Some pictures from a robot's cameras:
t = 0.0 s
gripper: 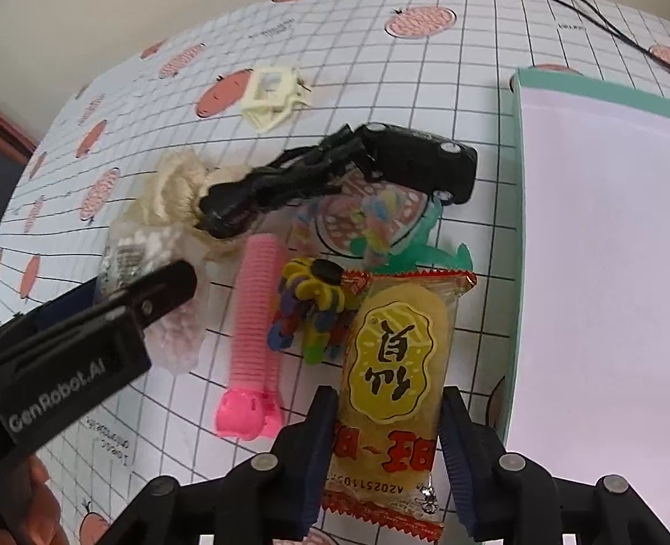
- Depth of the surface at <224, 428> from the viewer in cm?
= 14.4
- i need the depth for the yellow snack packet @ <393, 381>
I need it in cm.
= 10.8
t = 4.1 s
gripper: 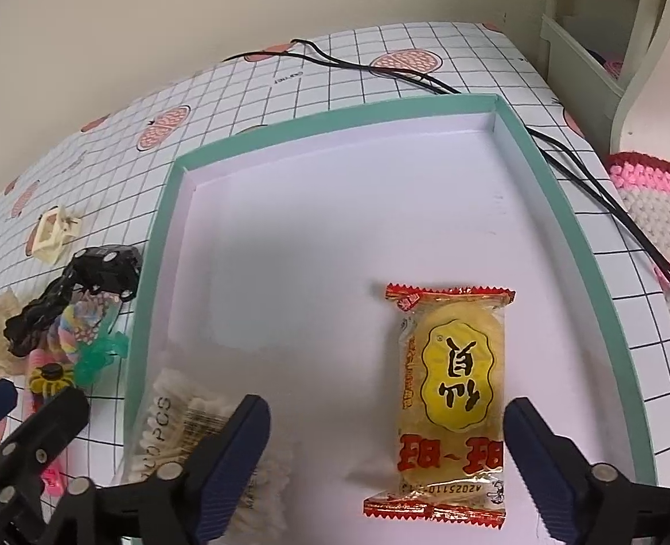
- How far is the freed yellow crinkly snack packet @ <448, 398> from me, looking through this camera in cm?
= 11.4
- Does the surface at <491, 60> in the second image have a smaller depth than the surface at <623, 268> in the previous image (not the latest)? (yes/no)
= no
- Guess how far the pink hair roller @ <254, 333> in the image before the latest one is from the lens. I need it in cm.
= 16.4
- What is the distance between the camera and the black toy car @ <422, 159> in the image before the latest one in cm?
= 16.5
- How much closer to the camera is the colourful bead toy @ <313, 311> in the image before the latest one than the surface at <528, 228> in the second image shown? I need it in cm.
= 2.3
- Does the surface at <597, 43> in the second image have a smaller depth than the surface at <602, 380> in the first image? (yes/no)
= no
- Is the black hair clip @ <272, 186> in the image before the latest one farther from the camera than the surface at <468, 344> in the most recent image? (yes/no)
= yes
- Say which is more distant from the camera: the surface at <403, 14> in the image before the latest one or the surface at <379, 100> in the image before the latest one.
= surface at <403, 14> in the image before the latest one
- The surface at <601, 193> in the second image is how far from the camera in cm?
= 16.8
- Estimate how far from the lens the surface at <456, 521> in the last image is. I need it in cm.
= 10.1
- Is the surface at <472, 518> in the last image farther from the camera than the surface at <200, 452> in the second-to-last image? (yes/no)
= no
